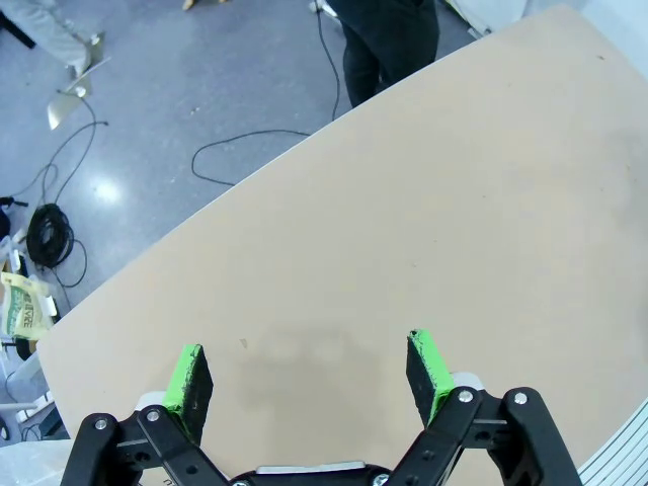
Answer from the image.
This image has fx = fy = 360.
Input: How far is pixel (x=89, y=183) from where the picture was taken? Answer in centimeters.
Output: About 169.2 cm.
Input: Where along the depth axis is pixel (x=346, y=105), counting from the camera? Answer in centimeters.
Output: About 155.2 cm.
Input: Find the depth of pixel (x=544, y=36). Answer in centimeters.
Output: About 48.0 cm.
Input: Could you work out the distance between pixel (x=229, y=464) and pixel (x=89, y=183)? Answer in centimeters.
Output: About 189.5 cm.
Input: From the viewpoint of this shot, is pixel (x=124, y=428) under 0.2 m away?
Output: Yes.
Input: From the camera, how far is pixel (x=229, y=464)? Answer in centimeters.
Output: About 40.8 cm.
